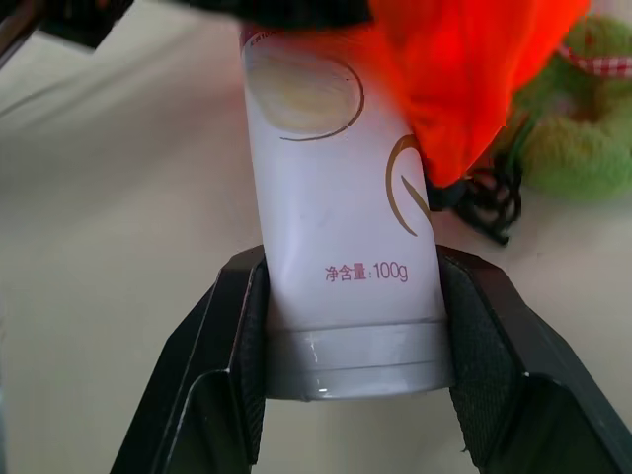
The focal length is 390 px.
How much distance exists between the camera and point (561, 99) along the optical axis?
0.142m

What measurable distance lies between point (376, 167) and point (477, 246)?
0.067 m

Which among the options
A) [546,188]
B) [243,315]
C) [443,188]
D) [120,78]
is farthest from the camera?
[120,78]

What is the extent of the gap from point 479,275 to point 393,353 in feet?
0.076

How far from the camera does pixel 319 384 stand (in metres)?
0.069

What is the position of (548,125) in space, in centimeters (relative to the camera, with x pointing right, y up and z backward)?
(8.1, 3.8, -13.2)

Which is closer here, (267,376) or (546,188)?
(267,376)

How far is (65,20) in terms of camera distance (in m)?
0.127

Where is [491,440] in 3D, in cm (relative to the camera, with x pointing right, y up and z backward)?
(3.0, -3.4, -6.4)

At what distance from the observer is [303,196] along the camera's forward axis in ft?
0.270

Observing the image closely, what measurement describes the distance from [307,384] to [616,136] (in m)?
0.133

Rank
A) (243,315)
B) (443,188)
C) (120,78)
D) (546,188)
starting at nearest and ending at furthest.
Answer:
(243,315)
(443,188)
(546,188)
(120,78)

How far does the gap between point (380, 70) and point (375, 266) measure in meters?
0.048

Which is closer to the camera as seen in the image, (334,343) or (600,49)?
(334,343)

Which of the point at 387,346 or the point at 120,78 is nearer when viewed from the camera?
the point at 387,346

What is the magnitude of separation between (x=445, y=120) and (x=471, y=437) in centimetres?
6.7

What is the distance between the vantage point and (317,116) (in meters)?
0.089

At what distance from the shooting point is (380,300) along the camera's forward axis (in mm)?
74

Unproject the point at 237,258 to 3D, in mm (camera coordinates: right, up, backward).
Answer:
(-17, -5, -89)

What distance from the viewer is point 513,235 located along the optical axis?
13.4 cm

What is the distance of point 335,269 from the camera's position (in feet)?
0.251

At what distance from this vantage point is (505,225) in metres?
0.134
